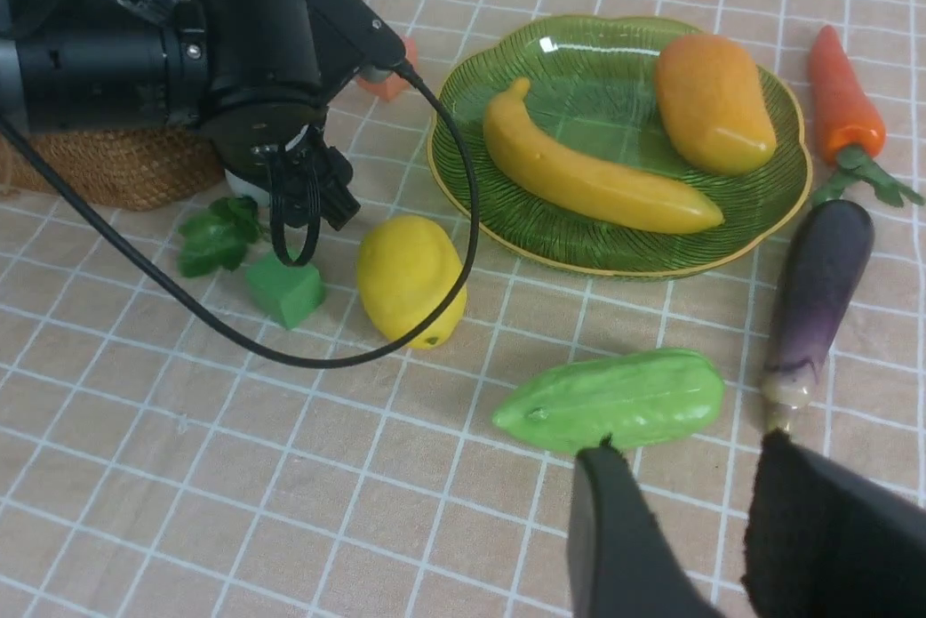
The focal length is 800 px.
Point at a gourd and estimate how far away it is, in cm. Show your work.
Position in the image: (643, 398)
Edges: (493, 423), (723, 385)
Apparent size = sqrt((723 - 493)^2 + (423 - 385)^2) = 233 px
Physical size: about 12.5 cm
Distance from the camera = focal length * physical size / apparent size = 800 * 12.5 / 233 = 42.9 cm
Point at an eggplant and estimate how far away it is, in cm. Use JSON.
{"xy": [833, 243], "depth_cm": 48.7}
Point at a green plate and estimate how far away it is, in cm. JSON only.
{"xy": [584, 56], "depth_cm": 61.7}
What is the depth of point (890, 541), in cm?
9.0
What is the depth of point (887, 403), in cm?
46.4
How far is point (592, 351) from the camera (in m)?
0.499
